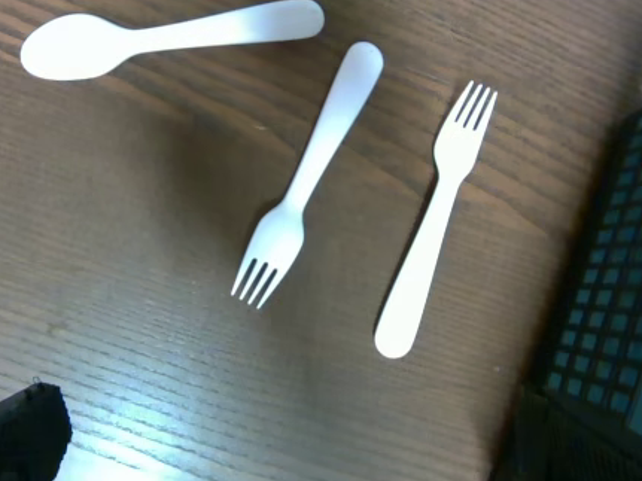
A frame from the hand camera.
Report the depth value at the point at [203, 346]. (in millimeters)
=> It's 252 mm away.
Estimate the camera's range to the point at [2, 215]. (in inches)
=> It's about 9.0 in away.
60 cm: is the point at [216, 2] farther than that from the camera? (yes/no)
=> no
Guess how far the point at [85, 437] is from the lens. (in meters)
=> Somewhere near 0.236 m.
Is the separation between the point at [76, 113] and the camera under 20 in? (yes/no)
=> yes
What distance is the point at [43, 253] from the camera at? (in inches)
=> 9.2 in from the camera.
